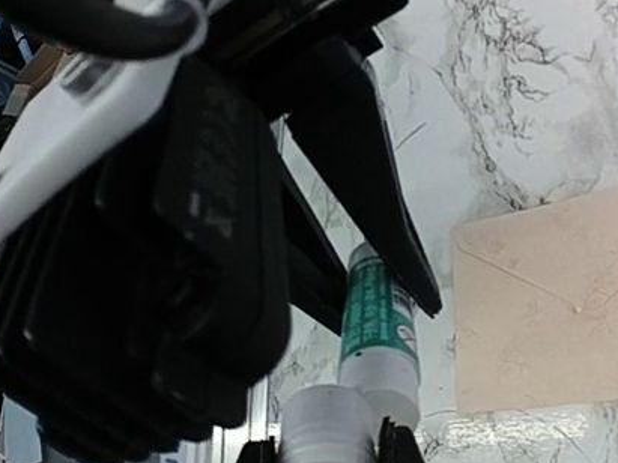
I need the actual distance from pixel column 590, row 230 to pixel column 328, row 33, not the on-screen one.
A string stretched from pixel column 590, row 230 to pixel column 328, row 33 would measure 8.2 in.
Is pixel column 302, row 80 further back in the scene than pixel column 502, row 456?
no
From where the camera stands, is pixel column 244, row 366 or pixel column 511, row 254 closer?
Measured from the camera, the closer of pixel column 244, row 366 and pixel column 511, row 254 is pixel column 244, row 366.
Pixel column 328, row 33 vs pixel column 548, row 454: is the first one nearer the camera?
yes
